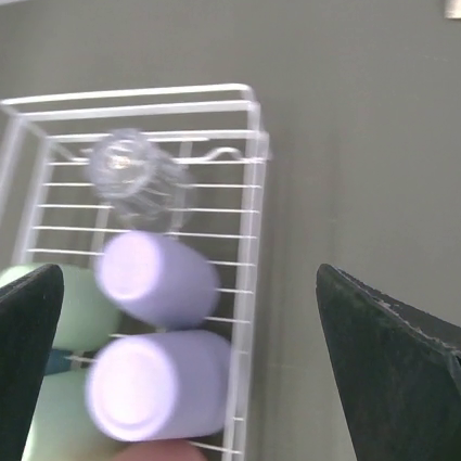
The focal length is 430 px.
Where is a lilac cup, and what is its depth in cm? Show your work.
Position in the image: (157, 279)
Edges: (139, 319), (177, 242)
Size in the image = sqrt((177 - 139)^2 + (319 - 242)^2) = 86 px
Actual size: about 6.5 cm
Distance from the camera = focal length * actual size / size in the image = 430 * 6.5 / 86 = 32.5 cm
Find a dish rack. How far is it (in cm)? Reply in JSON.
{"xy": [65, 227], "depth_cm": 52.1}
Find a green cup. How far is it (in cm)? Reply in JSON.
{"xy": [89, 317], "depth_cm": 36.7}
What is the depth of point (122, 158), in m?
0.37
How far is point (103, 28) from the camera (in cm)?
61.4
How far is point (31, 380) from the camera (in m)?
0.12
